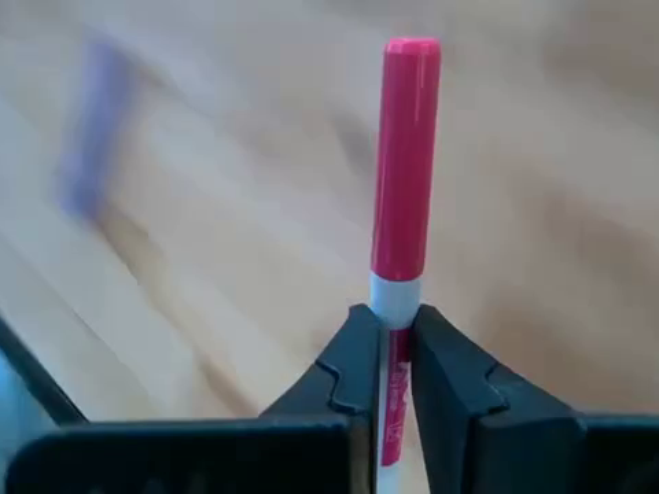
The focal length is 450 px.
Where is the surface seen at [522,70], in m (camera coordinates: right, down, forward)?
(0.093, -0.085, 0.207)

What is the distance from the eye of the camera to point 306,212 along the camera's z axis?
0.249 meters

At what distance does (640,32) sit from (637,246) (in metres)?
0.096

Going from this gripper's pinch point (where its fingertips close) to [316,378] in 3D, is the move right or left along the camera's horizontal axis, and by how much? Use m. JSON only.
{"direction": "left", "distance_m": 0.019}

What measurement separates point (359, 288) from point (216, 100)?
151 mm

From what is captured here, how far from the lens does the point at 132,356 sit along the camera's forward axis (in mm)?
292

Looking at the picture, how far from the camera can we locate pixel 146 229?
0.297m

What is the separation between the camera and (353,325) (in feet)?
0.299

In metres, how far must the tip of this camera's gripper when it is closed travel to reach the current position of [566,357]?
0.123

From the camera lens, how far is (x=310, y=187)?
0.249 m

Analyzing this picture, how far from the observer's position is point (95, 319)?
1.013 feet

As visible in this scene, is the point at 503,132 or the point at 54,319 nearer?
the point at 503,132

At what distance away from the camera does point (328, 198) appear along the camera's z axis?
0.800 ft

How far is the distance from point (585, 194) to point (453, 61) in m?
0.092

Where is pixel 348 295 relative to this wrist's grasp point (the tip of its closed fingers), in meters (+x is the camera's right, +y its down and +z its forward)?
(-0.007, 0.007, 0.126)

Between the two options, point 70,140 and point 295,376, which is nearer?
point 295,376

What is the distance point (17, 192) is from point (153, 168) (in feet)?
0.449

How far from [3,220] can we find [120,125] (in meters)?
0.133

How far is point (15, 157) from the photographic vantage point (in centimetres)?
36.0

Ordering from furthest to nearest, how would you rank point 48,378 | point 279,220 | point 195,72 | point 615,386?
point 48,378
point 195,72
point 279,220
point 615,386

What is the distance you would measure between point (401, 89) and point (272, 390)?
20.4 cm

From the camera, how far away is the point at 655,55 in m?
0.185

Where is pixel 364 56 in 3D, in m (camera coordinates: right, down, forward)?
(0.020, -0.104, 0.243)

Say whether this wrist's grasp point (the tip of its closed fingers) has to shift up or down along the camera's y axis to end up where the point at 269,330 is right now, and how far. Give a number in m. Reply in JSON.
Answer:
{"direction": "down", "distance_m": 0.028}

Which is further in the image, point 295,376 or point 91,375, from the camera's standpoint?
point 91,375

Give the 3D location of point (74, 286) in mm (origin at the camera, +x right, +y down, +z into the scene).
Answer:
(-177, 27, 320)

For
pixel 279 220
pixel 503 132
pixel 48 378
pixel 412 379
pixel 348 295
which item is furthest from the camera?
pixel 48 378
